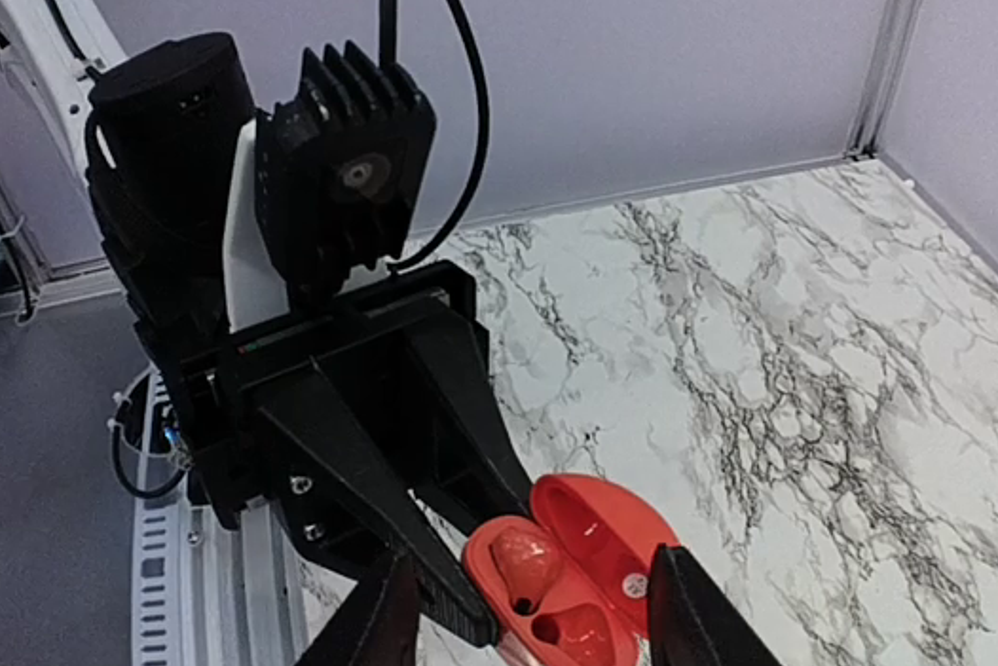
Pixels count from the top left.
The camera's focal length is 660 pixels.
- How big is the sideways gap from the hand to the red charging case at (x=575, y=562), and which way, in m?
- 0.010 m to the right.
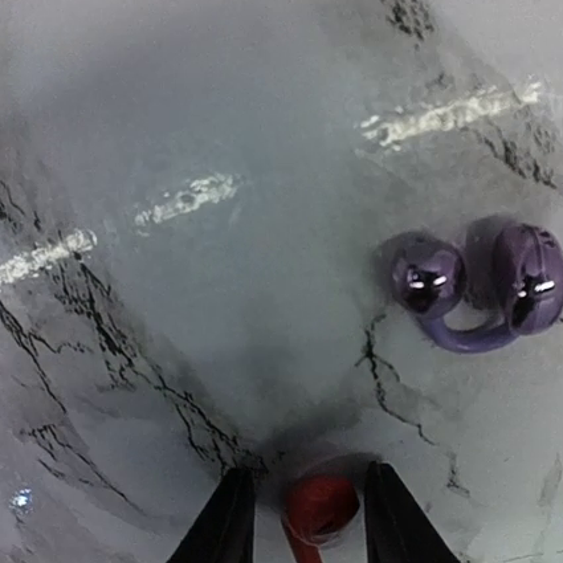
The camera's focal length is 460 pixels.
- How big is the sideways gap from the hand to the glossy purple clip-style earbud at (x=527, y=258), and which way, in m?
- 0.033 m to the right.
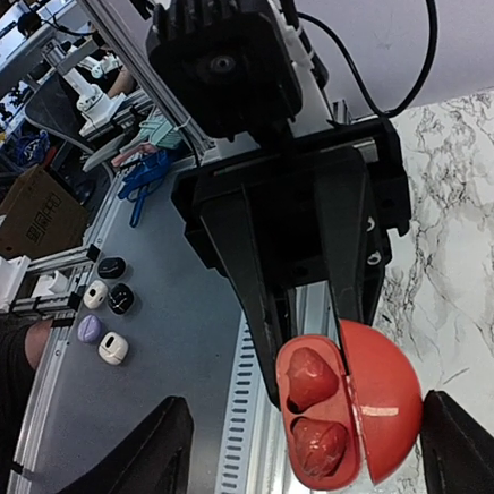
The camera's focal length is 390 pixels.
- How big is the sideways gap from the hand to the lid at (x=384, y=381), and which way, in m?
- 0.020 m to the right.
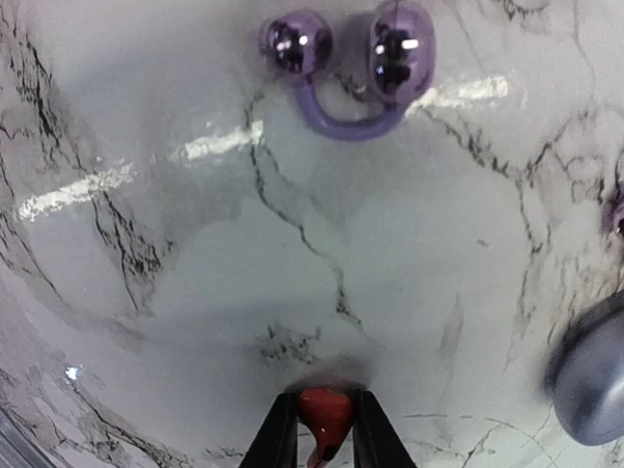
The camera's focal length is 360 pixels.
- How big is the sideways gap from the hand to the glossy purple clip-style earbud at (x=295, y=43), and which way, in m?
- 0.006 m to the left.
